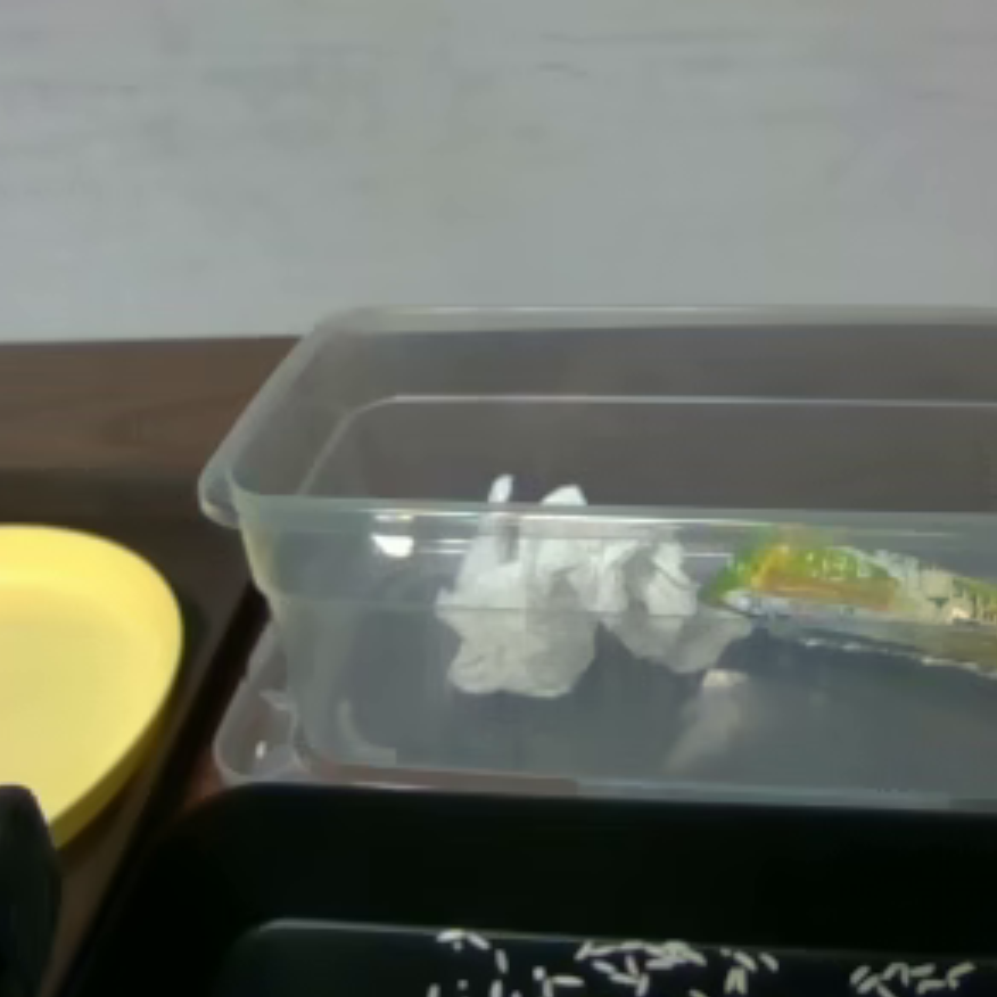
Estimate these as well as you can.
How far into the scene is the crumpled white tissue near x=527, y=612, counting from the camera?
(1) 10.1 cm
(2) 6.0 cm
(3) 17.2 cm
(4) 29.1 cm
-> (4)
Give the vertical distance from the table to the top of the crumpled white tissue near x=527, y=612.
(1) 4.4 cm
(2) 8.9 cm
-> (2)
